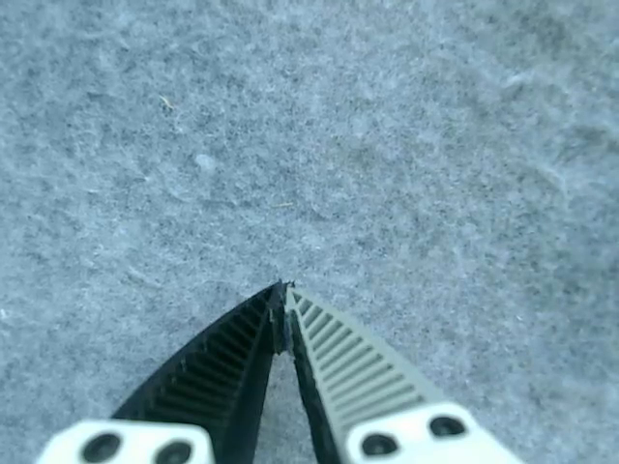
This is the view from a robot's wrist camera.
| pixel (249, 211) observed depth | 13 cm |
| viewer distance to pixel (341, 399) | 8 cm |
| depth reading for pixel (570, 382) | 14 cm |
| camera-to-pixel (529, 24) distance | 12 cm |
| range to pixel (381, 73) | 12 cm |
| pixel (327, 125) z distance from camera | 12 cm |
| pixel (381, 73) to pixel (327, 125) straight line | 2 cm |
